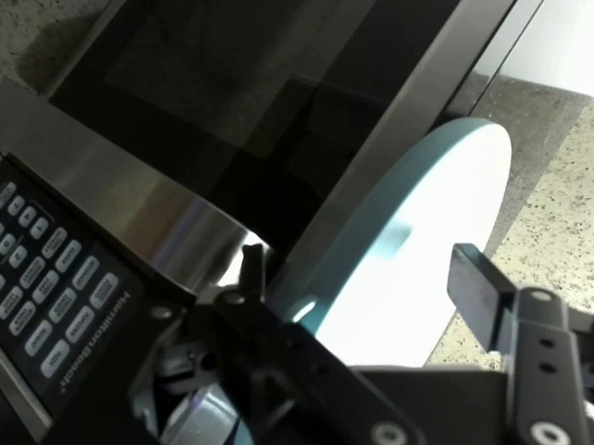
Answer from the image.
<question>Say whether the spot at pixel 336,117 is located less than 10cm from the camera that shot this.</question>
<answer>no</answer>
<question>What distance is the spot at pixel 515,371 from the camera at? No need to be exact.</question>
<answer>9cm</answer>
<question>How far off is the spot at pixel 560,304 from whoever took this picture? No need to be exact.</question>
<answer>12cm</answer>
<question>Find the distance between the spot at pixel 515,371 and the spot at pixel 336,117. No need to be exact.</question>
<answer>14cm</answer>
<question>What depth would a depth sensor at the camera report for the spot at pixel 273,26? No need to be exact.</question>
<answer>25cm</answer>
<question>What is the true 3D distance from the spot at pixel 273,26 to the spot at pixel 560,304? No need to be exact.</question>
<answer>20cm</answer>
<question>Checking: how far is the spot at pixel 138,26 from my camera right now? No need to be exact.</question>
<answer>29cm</answer>
